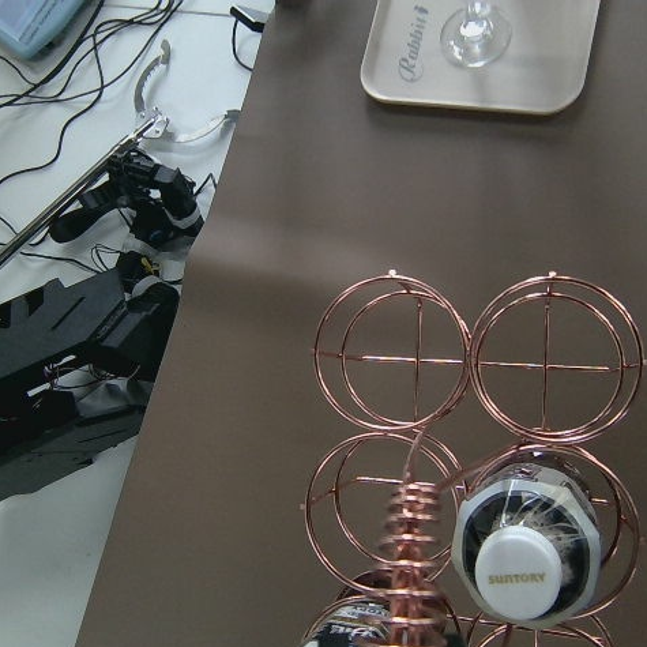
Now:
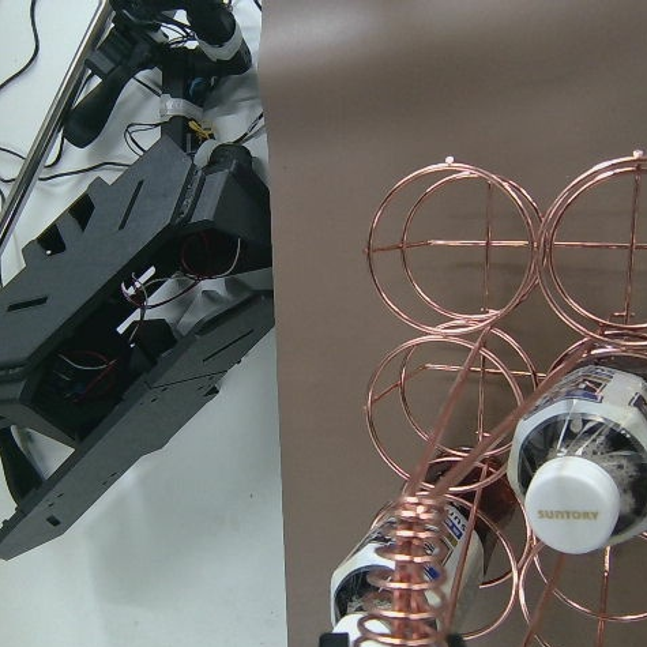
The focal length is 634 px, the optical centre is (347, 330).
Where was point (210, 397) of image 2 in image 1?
[83, 466]
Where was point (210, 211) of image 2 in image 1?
[118, 341]
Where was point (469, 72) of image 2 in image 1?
[319, 311]
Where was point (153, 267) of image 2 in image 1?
[72, 355]
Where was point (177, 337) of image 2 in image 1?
[75, 412]
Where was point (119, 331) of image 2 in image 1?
[28, 395]
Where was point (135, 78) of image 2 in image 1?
[118, 209]
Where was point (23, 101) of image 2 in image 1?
[31, 190]
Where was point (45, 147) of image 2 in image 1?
[34, 232]
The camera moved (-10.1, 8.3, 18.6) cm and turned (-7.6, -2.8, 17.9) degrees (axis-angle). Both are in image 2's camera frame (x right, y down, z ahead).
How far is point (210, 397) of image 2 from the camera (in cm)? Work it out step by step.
Same point in image 1: (83, 466)
Lens distortion: small
Without the rotation = (83, 466) rotated by (7.6, 2.8, -17.9) degrees = (164, 446)
Shift in y = 446 - 397 = 49 px
Pixels from centre = 446 - 330 = 116 px
Depth = (focal length * move down - pixels from centre * move ahead) / shift = (634 * 8.3 - 116 * 18.6) / 49 = (5262.2 - 2157.6) / 49 = 3104.6 / 49 = 63.4 cm
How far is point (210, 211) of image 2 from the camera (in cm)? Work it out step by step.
Same point in image 1: (118, 341)
Lens distortion: small
Without the rotation = (118, 341) rotated by (7.6, 2.8, -17.9) degrees = (153, 323)
Shift in y = 323 - 211 = 112 px
Pixels from centre = 323 - 330 = -7 px
Depth = (focal length * move down - pixels from centre * move ahead) / shift = (634 * 8.3 - (-7) * 18.6) / 112 = (5262.2 - (-130.2)) / 112 = 5392.4 / 112 = 48.1 cm
